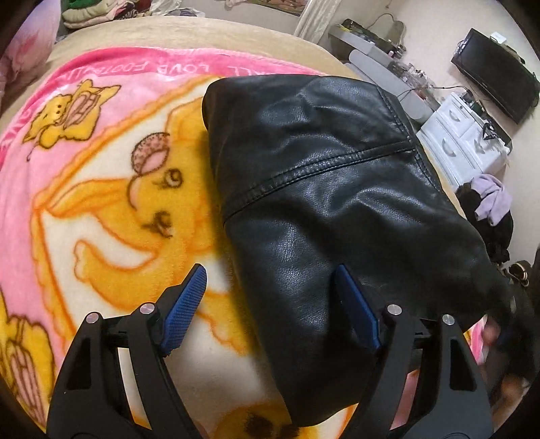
Tell me: the black leather jacket located at 338,203 or the pink cartoon blanket located at 101,203, which is nearer the camera?
black leather jacket
Work out how far pixel 352,233 is from the camera's viewpoint. Answer in millimetres. Digits only.
118
Depth estimate for pixel 271,314, please. Answer in millimetres. Digits only.
114
Now find how far the pink cartoon blanket located at 101,203 is from pixel 322,155. Answer in millimetres. Digits only.
199
Is pixel 429,275 or pixel 249,378 the nearer one?
pixel 429,275
dist pixel 271,314 to the black leather jacket located at 338,203 (millimetres)? Digits only.
78
